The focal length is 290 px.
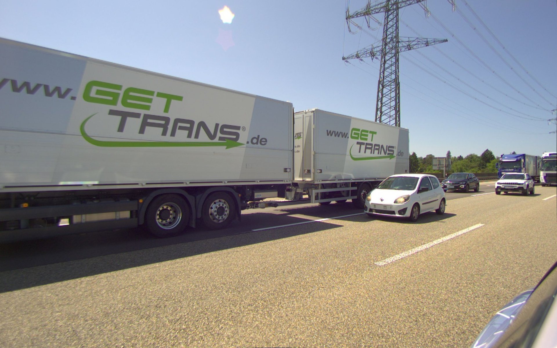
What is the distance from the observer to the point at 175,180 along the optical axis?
6.65 metres

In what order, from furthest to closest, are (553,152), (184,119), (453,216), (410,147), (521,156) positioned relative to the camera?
1. (521,156)
2. (553,152)
3. (410,147)
4. (453,216)
5. (184,119)

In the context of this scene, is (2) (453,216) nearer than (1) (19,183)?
No

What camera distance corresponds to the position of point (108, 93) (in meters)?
5.81

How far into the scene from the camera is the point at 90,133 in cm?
561

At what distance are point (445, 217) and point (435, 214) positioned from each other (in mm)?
527

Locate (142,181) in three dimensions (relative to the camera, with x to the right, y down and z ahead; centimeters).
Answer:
(-285, 22, 620)

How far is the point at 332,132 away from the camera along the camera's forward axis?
1048 cm

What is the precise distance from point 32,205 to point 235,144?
4375mm

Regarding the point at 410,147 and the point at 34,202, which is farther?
the point at 410,147

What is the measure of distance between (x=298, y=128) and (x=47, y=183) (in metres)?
7.45

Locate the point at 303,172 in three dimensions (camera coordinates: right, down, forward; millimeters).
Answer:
(1012, 66, 10242)

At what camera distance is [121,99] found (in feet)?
19.6

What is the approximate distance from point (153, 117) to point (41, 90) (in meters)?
1.93

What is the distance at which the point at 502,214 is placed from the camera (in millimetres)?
10174

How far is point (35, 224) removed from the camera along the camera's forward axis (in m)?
6.36

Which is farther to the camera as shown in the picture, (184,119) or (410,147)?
(410,147)

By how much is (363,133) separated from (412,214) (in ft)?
13.7

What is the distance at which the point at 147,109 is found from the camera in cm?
628

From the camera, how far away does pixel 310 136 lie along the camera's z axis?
996 centimetres

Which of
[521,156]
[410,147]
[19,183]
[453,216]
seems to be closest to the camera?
[19,183]

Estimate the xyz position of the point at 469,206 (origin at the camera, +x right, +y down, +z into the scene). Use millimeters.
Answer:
(8542, 1513, 12657)

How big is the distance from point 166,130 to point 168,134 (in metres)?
0.10
